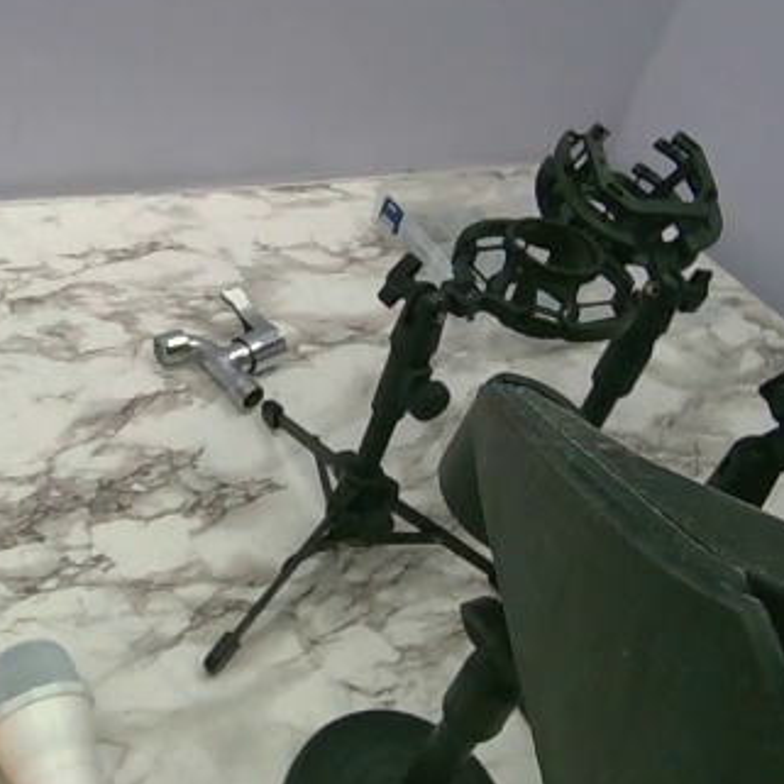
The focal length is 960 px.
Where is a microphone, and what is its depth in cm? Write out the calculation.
Pixel: (32, 685)
Opposite edges: (0, 769), (96, 749)
Size in the image = √((96 − 0)² + (769 − 749)²) = 98 px
Real size ≈ 4.1 cm
Distance from the camera = focal length × real size / size in the image = 960 × 4.1 / 98 = 40.2 cm
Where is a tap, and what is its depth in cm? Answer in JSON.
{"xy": [260, 343], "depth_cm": 66.6}
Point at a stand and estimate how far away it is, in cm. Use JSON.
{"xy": [362, 514], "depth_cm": 51.9}
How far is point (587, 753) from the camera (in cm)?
10.3
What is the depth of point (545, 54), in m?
0.949
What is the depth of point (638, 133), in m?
1.052
